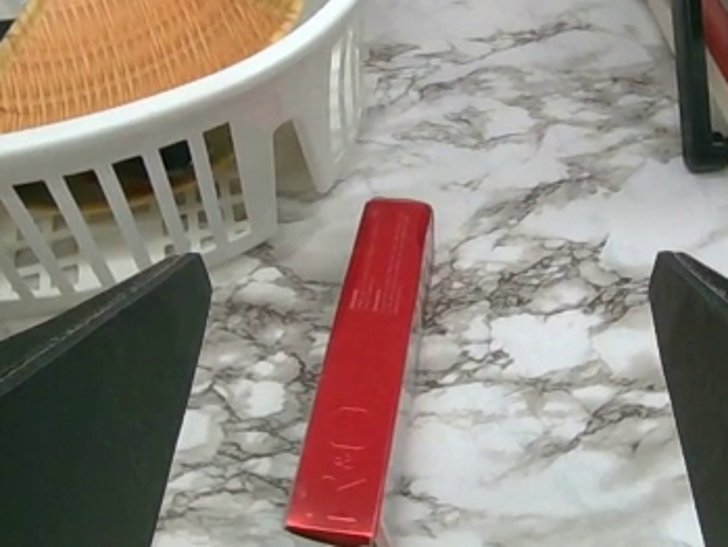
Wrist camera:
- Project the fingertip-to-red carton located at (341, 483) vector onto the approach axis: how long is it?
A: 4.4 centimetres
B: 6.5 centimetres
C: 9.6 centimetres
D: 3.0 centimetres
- A
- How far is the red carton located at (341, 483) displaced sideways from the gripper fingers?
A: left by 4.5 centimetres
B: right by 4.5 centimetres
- A
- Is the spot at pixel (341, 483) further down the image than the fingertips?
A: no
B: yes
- B
